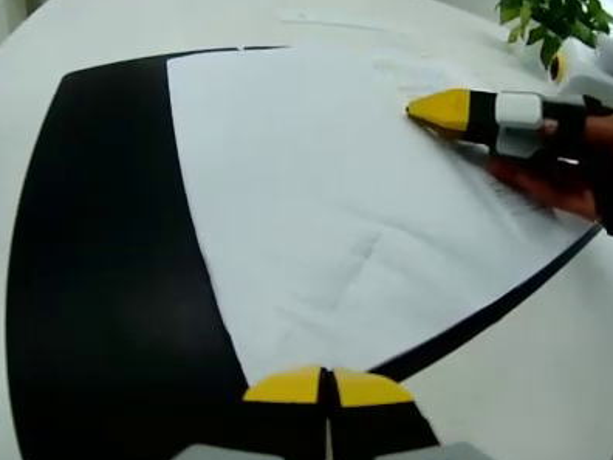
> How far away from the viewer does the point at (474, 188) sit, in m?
Roughly 0.210 m.
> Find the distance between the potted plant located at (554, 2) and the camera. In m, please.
The potted plant located at (554, 2) sits about 0.488 m away.
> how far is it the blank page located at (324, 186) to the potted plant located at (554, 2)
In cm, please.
I'd say 87.7 cm.
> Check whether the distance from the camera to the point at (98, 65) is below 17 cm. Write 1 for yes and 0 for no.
0
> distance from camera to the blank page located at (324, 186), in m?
The depth is 0.186 m.
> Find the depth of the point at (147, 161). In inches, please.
7.0 in from the camera.
